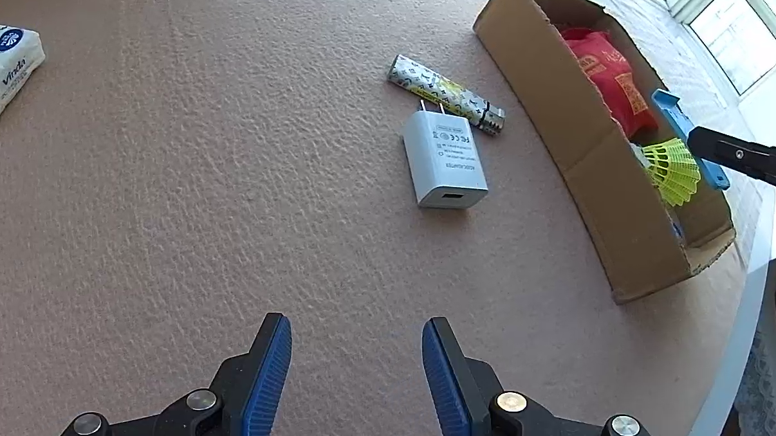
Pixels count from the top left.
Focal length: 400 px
Q: Out of the cardboard box seen at <624, 213> and the yellow shuttlecock, which one is the farther away?
A: The yellow shuttlecock
Q: How wide is the white charger block seen at <445, 166>, for grasping purposes? No need to be exact.
A: Approx. 38mm
Q: how far apart the white charger block seen at <445, 166> and the cardboard box seen at <624, 213>
No need to be exact.
A: Approx. 129mm
Q: What's the depth to the red bag? No need to be exact.
A: Approx. 271mm
Q: Say the depth of the white charger block seen at <445, 166>. No need to be exact.
A: Approx. 192mm
